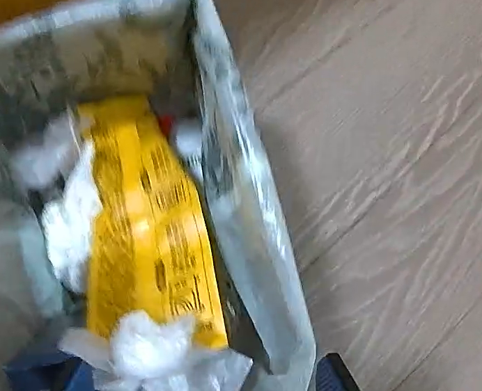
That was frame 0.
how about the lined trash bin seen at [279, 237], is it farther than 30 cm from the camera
no

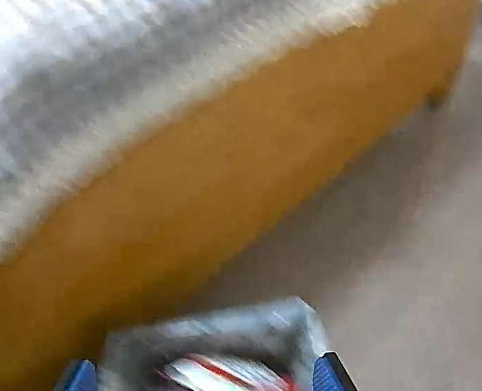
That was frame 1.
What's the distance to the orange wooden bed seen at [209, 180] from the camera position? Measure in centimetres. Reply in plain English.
The depth is 42.4 cm.

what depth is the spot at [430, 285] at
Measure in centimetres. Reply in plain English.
I'd say 59.8 cm.

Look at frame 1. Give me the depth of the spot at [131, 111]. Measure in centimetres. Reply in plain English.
The camera is 29.0 cm from the spot at [131, 111].

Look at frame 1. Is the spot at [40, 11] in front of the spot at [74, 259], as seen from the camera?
yes

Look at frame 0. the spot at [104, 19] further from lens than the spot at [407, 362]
no

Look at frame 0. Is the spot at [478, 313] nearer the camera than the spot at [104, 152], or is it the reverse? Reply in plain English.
The spot at [104, 152] is closer to the camera.

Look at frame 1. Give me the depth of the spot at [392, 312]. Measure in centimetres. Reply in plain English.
It's about 57.7 cm away.

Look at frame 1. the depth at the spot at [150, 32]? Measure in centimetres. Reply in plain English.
Around 26.8 cm.

